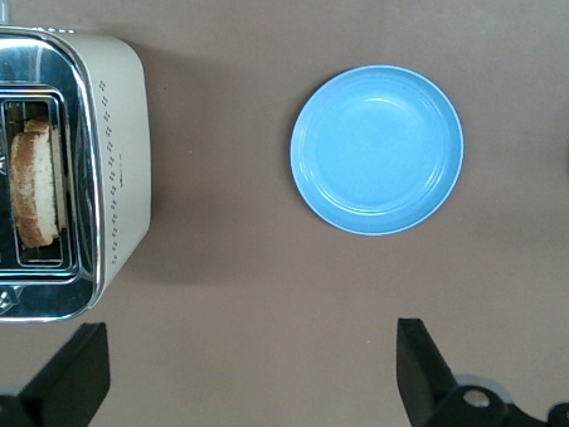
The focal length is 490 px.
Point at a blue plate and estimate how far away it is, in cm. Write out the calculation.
Position in the image: (377, 140)
Edges: (291, 150), (462, 150)
Apparent size = 462 − 291 = 171 px
Actual size ≈ 19.8 cm
Depth = focal length × actual size / apparent size = 490 × 19.8 / 171 = 56.7 cm
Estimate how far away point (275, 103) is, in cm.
56.6
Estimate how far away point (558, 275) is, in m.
0.616
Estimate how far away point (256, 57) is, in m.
0.555
